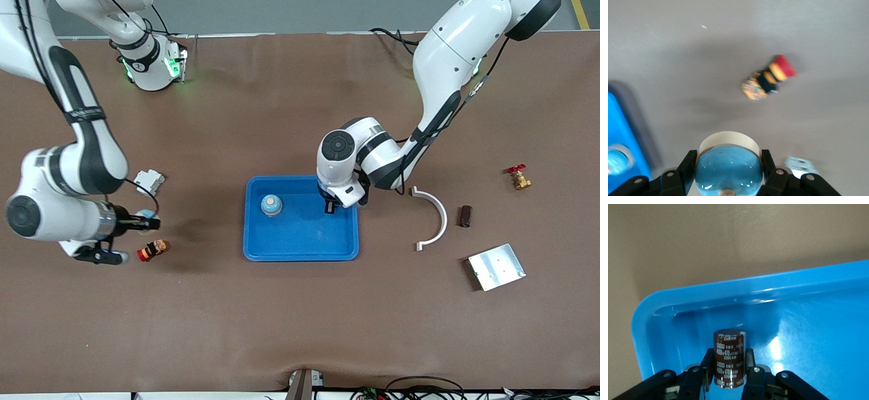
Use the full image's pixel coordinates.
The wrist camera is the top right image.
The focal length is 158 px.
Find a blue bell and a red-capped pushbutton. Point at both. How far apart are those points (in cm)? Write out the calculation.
Blue bell: at (728, 168), depth ≈ 11.3 cm
Red-capped pushbutton: at (768, 78), depth ≈ 23.4 cm
Offset in the image plane ≈ 9.5 cm
Depth offset = 23.4 - 11.3 = 12.1 cm
Distance = √(offset in the image plane² + depth offset²) = √(9.5² + 12.1²) = 15.4 cm
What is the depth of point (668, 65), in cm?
27.0
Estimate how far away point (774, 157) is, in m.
0.320
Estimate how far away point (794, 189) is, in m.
0.101
